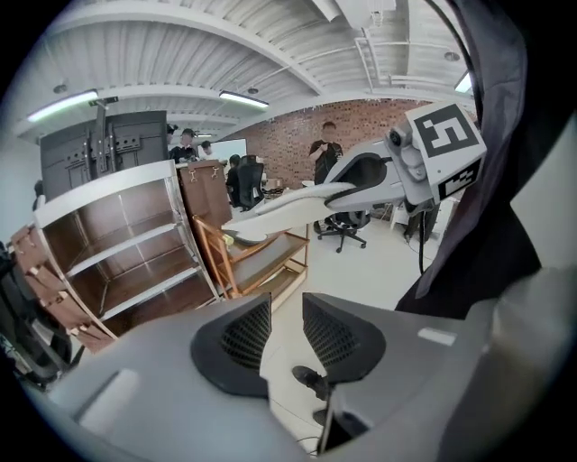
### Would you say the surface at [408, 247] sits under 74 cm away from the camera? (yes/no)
No

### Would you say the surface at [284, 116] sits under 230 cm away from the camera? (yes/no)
No

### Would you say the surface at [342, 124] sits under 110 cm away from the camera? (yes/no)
No

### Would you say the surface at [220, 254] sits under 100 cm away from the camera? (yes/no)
Yes

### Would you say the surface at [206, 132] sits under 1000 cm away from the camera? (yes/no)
Yes

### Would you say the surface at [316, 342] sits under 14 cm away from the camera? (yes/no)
Yes

